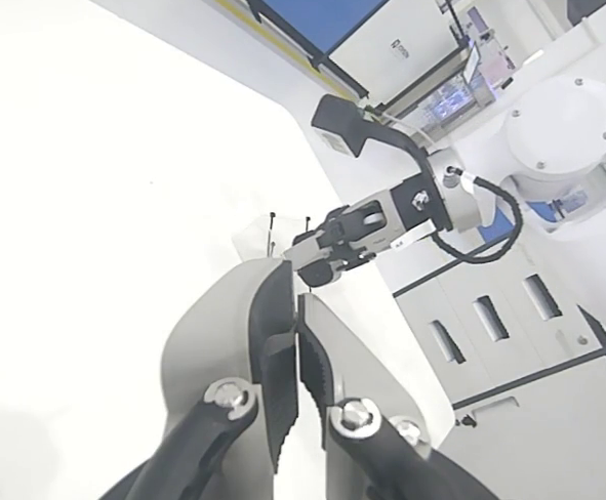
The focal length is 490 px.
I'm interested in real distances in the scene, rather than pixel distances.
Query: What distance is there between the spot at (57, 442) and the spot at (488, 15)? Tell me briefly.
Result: It comes to 483.0 cm.
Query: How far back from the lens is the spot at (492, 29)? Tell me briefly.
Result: Maybe 419.5 cm.
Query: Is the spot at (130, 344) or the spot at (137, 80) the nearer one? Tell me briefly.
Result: The spot at (130, 344), by the look of it.
